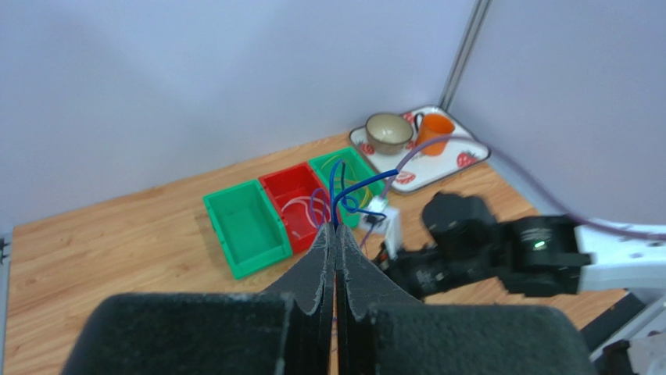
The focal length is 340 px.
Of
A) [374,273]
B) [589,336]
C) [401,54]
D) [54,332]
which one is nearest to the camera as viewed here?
[374,273]

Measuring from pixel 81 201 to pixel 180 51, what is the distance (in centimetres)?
40.7

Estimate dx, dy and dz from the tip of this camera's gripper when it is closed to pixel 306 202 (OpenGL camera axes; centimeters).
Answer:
(-7.3, -1.0, -64.2)

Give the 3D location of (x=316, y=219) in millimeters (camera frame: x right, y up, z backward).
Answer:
(-49, -67, -765)

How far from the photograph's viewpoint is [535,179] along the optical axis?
2.897ft

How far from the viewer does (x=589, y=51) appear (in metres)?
0.701

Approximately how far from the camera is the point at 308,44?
2.381ft

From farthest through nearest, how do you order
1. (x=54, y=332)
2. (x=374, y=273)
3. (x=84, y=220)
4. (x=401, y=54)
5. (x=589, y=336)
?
(x=401, y=54) > (x=84, y=220) > (x=589, y=336) > (x=54, y=332) > (x=374, y=273)

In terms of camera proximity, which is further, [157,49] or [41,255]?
[41,255]

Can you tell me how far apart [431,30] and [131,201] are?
0.843m

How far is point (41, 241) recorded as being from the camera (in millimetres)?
679

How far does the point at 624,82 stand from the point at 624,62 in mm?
39

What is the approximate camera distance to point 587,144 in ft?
2.477

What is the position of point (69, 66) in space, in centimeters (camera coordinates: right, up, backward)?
(-44.0, 20.3, -54.6)

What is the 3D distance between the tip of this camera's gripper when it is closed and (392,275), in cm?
28.5

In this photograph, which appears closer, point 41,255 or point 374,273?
point 374,273

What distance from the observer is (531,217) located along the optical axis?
0.381m

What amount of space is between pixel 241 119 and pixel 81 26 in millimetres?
328

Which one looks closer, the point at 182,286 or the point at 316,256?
the point at 316,256

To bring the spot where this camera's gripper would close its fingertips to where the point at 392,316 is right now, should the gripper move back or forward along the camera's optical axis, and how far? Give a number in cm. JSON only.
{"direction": "back", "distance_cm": 11.7}

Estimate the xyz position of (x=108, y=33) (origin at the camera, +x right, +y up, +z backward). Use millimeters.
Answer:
(-372, 254, -538)

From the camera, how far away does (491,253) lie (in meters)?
0.375

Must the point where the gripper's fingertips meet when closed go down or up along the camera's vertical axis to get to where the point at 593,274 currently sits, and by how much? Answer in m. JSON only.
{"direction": "down", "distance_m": 0.065}

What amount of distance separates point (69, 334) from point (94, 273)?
11.3 cm

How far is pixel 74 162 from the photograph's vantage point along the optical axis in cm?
66.3

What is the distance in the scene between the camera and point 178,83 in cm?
65.0

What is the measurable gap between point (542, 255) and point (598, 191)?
0.571 m
